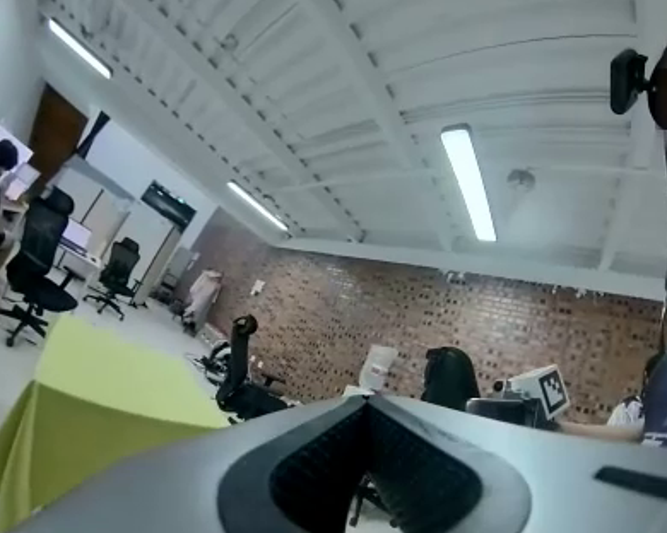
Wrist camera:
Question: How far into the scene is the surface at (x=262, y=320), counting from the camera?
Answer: The depth is 4448 mm.

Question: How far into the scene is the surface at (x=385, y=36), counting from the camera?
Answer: The depth is 1333 mm.

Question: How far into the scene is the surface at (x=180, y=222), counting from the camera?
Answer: The depth is 8223 mm.

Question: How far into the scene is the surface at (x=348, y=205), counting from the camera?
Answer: The depth is 3530 mm.

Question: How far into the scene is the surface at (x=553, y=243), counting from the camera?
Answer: The depth is 2183 mm.

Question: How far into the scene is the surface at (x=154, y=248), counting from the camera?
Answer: The depth is 4508 mm.

